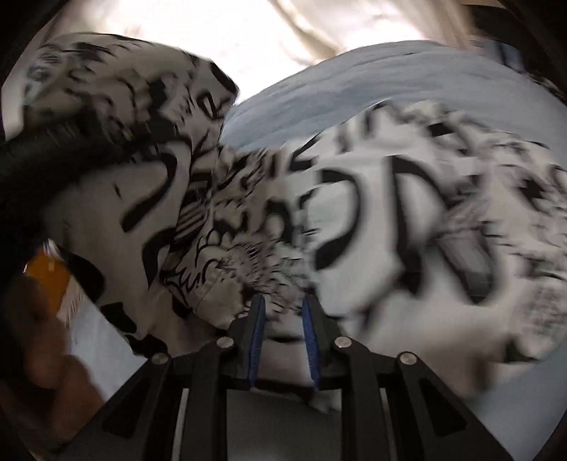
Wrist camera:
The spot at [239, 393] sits 158 mm from the camera.
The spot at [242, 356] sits 72 mm from the camera.
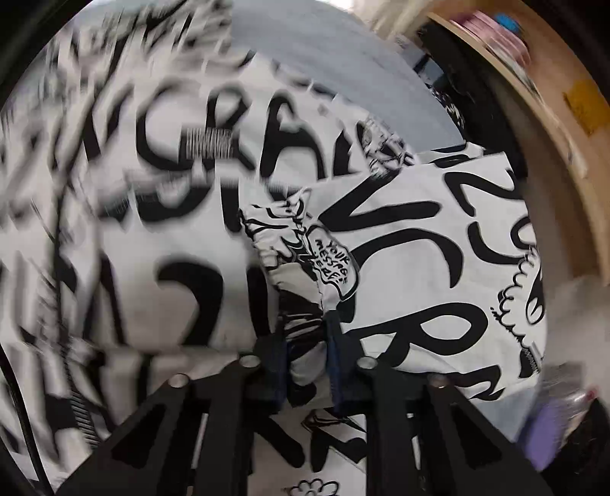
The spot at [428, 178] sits 174 mm from the camera.
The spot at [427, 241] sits 156 mm from the camera.
